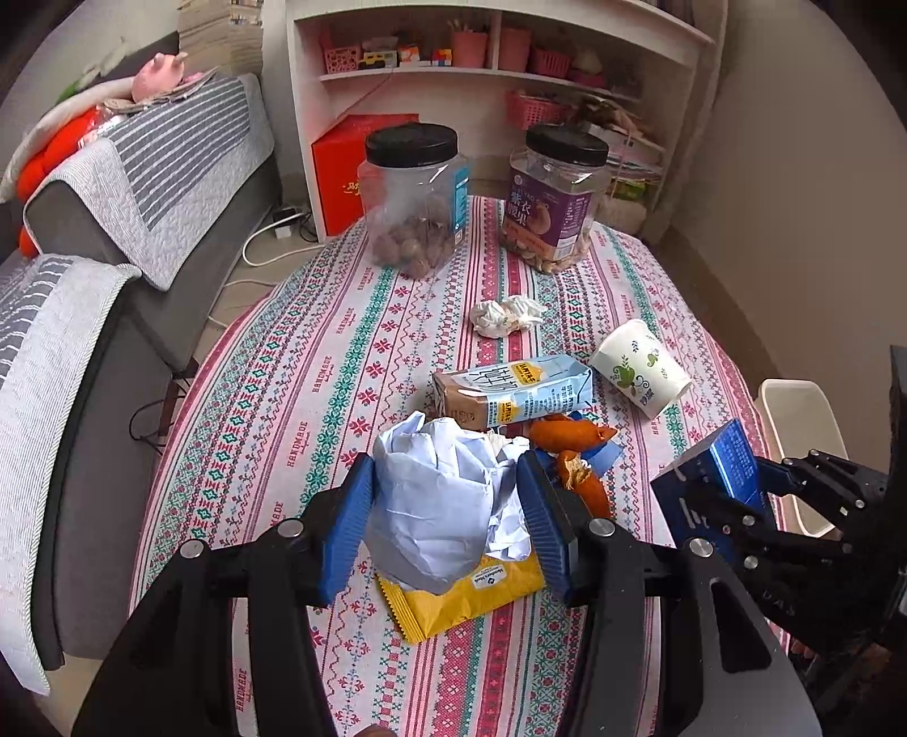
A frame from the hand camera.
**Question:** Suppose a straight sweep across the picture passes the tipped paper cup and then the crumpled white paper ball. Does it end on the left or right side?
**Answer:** left

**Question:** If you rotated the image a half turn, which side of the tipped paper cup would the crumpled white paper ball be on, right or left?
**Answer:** right

